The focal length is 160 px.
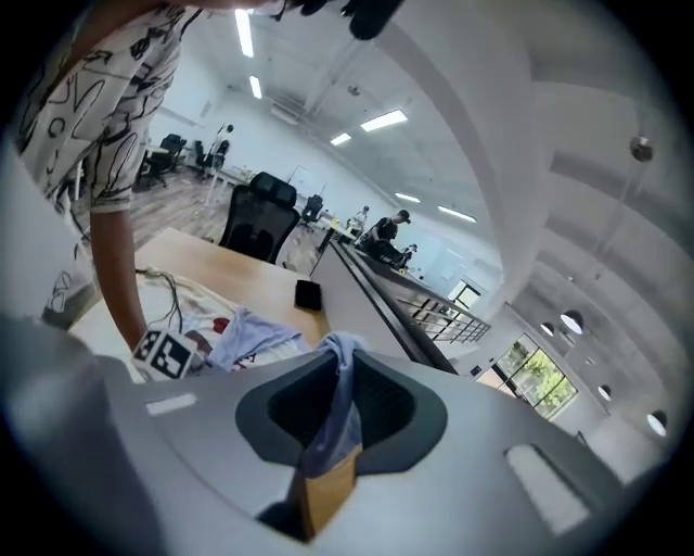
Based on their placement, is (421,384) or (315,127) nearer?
(421,384)

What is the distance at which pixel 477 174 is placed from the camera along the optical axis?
1.10 meters

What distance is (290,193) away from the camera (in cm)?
115.0

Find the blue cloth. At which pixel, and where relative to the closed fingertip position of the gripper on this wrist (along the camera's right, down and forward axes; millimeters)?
[338,402], offset (2, 36, -12)

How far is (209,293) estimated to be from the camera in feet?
1.43

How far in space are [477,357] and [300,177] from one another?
9064mm

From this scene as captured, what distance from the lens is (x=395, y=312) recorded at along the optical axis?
525 millimetres

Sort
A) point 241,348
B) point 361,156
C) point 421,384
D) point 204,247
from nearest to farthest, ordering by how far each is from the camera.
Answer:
point 421,384 → point 241,348 → point 204,247 → point 361,156

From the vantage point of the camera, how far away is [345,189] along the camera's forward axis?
225.55 inches

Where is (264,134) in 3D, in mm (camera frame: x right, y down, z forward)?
(-2563, -4284, 3913)

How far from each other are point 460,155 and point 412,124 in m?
1.22

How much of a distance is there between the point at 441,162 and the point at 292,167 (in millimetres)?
4427

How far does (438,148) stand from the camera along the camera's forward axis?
2887 millimetres

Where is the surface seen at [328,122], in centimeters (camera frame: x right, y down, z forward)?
(-53.2, -434.7, 379.5)

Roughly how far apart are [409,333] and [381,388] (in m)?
0.43

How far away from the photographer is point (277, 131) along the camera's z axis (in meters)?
4.06

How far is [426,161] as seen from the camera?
11.975 ft

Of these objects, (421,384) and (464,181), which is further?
(464,181)
